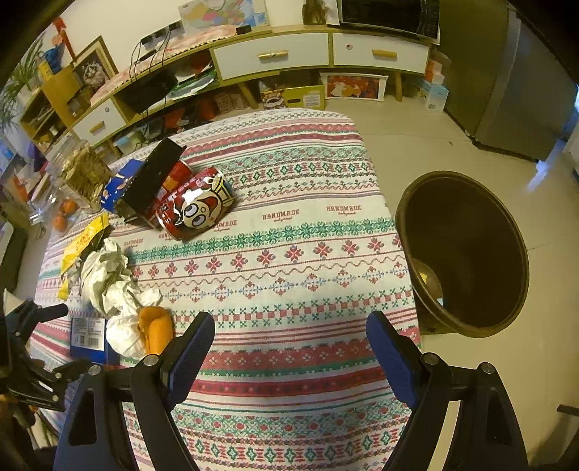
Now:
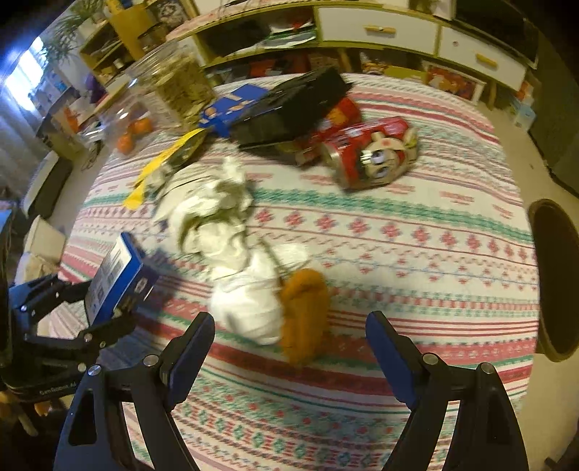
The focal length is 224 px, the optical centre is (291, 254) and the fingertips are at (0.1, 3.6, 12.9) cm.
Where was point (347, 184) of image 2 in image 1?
[176, 237]
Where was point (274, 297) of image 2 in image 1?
[132, 328]
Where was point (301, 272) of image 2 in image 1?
[145, 308]
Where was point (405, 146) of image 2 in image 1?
[214, 191]
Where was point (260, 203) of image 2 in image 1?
[136, 263]
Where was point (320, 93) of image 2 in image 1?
[155, 168]
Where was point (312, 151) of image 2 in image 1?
[155, 218]
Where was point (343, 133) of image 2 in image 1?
[167, 199]
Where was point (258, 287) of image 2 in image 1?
[123, 322]
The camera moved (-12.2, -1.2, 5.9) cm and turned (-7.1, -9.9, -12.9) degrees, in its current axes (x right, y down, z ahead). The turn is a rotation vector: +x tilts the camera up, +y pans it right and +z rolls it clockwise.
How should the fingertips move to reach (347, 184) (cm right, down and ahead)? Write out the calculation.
Match in image 1: (176, 237)
Lens distortion: too large to triangulate
Depth: about 17.4 cm
Right of the camera: about 4.6 cm
Down from the camera: about -5.8 cm
From the fingertips = (right, down, depth) - fingertips = (4.6, -5.8, 17.4) - (0.1, 3.6, 12.9) = (4.5, -9.4, 4.5) cm
Between the fingers? no
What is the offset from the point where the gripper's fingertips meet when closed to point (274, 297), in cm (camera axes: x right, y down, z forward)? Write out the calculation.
Match in image 1: (132, 328)
Lens distortion: too large to triangulate
Depth: about 13.8 cm
Right of the camera = (x - centre x) * depth / focal length = (274 - 291) * 13.8 / 224 = -1.0 cm
Down from the camera = (y - centre y) * depth / focal length = (297 - 254) * 13.8 / 224 = 2.6 cm
From the fingertips = (right, down, depth) - fingertips = (-1.0, 2.6, 13.8) - (0.1, 3.6, 12.9) = (-1.1, -1.0, 0.9) cm
Between the fingers? maybe
